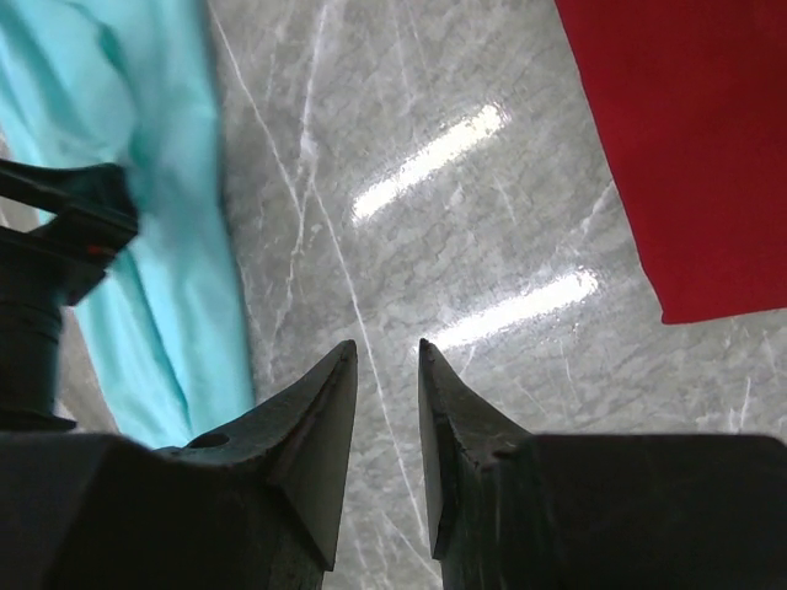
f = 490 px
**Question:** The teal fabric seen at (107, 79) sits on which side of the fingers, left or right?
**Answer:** Left.

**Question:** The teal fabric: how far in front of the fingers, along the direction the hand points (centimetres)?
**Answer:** 26.4 centimetres.

